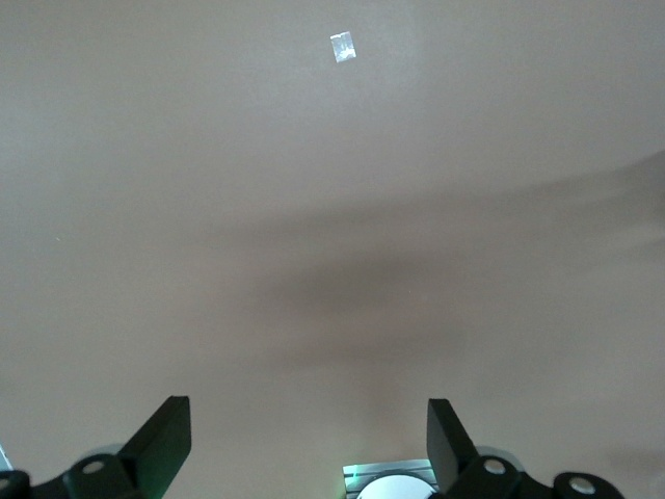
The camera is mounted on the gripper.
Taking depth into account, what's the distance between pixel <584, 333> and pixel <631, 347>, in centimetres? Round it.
About 8 centimetres, straight-line.
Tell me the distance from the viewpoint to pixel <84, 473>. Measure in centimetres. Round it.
I'd say 10 centimetres.
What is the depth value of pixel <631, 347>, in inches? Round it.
Its depth is about 23 inches.
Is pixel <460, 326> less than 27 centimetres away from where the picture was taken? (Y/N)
N
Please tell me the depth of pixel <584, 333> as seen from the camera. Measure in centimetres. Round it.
I'd say 59 centimetres.
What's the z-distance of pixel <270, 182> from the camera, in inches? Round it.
21 inches from the camera.
